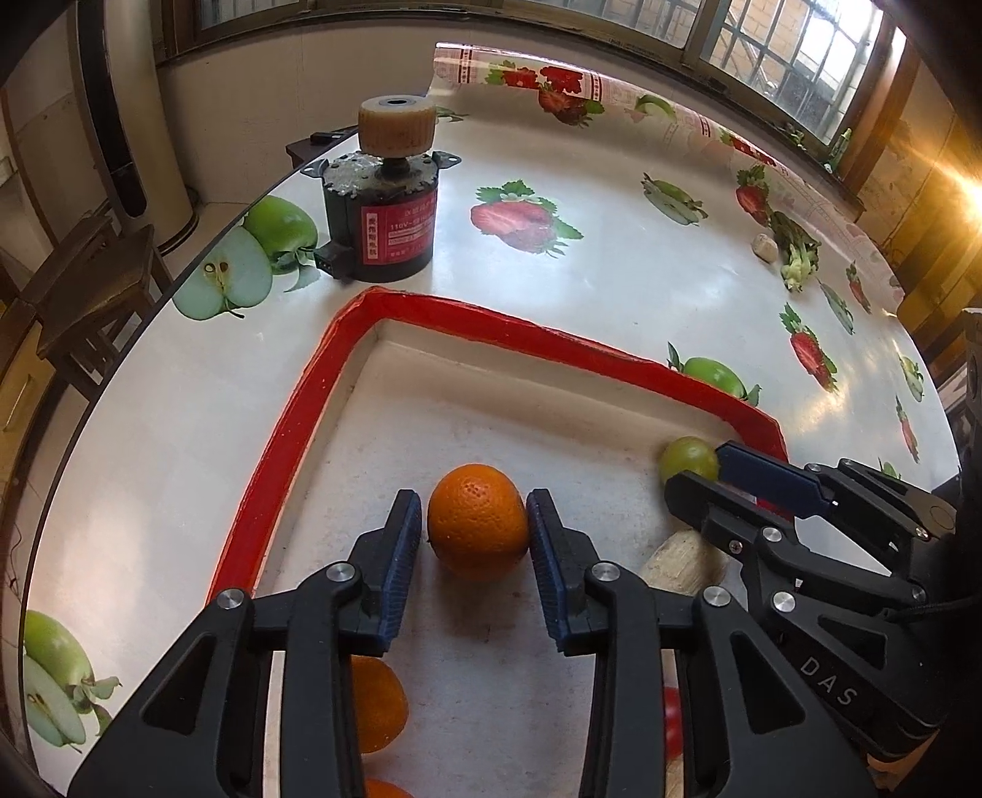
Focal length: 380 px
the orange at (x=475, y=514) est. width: 3 cm
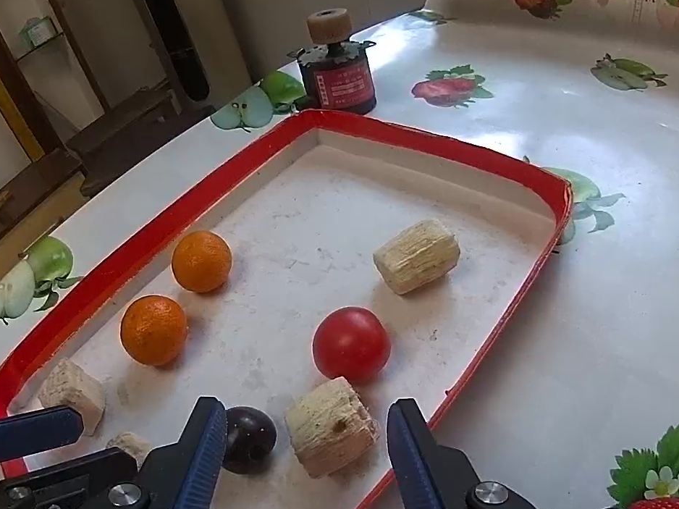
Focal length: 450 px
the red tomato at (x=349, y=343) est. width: 3 cm
